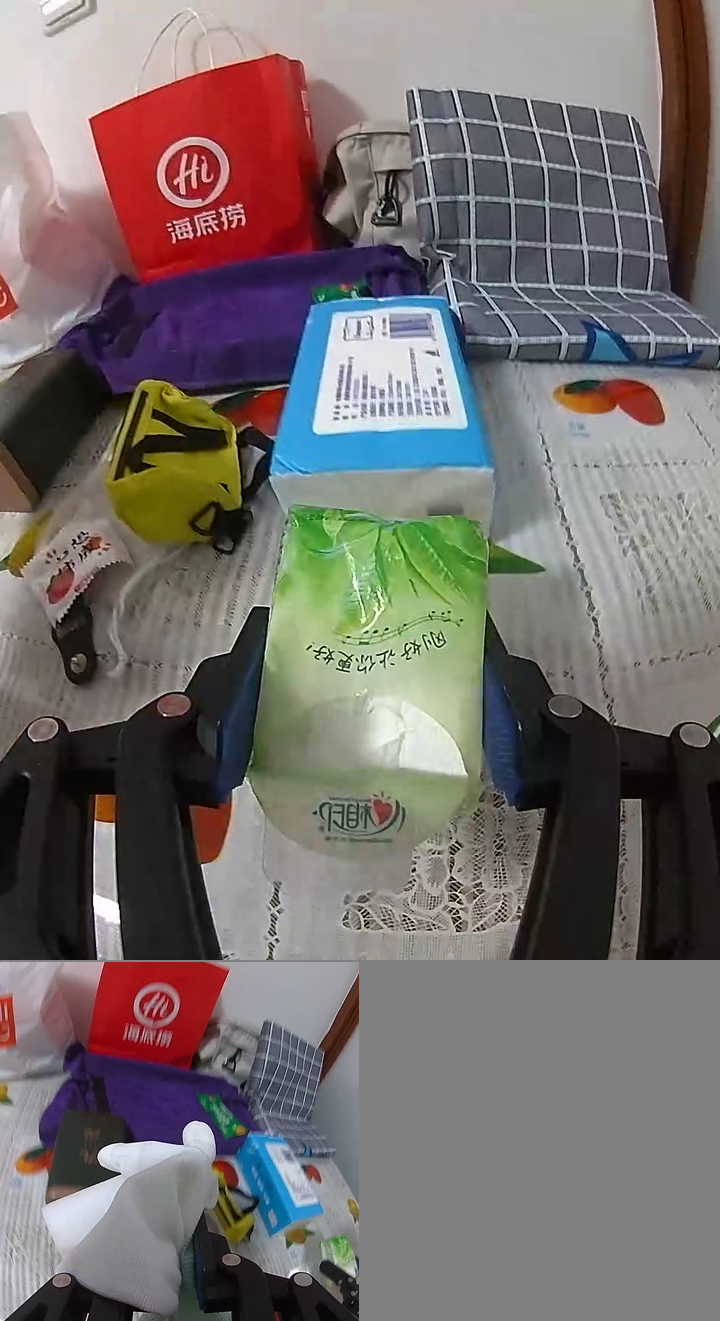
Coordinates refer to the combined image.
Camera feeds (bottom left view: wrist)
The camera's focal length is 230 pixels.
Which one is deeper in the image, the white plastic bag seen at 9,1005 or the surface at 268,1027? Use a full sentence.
As for the surface at 268,1027 and the white plastic bag seen at 9,1005, the farther away is the surface at 268,1027.
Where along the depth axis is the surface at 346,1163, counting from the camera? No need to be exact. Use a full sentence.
The camera sees the surface at 346,1163 at a depth of 62cm.
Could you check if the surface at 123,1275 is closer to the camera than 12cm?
Yes.
